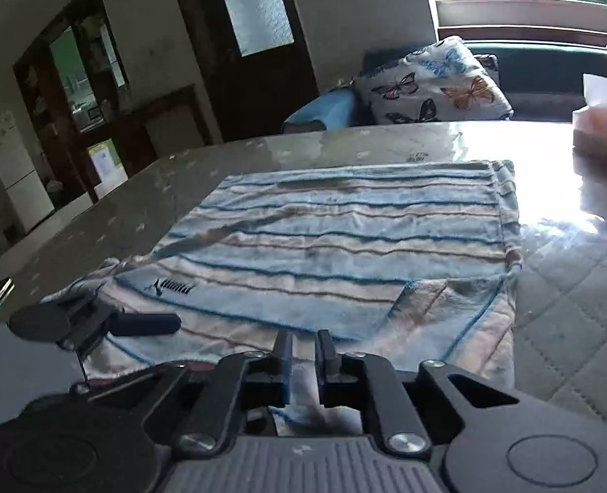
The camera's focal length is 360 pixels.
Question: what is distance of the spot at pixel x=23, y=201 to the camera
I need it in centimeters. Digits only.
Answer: 322.9

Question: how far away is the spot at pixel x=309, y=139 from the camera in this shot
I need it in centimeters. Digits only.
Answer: 66.0

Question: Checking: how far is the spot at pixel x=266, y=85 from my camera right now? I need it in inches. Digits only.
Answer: 92.9

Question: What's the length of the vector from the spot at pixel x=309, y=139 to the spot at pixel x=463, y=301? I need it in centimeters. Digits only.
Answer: 49.8

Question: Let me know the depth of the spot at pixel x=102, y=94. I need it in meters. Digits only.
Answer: 2.977

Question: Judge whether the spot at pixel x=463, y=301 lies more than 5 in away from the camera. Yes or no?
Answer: Yes

